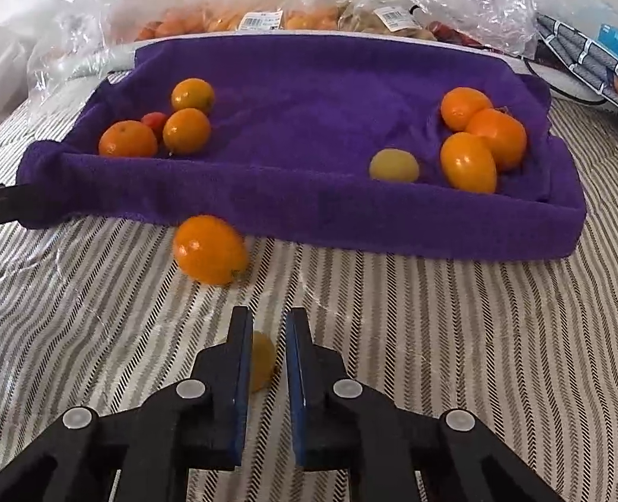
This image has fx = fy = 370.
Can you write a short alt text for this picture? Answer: A black robot gripper reaches over a striped cloth in front of a purple towel-lined area holding small orange and yellow fruits.
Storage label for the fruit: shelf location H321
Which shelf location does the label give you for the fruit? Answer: The label gives shelf location H321.
closer one? the small yellow fruit at (262, 359) / the purple towel-lined tray at (321, 213)
Answer in a sentence. Answer: Measured from the camera, the closer of the small yellow fruit at (262, 359) and the purple towel-lined tray at (321, 213) is the small yellow fruit.
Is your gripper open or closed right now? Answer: Your gripper is open, with a gap between its two fingers.
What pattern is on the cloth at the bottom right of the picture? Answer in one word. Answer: Stripes
Please identify which of the surface at (62, 350) and the surface at (507, 129) is nearest the camera. Answer in a sentence. Answer: Of the two, the surface at (62, 350) and the surface at (507, 129), the one nearest the camera is the surface at (62, 350).
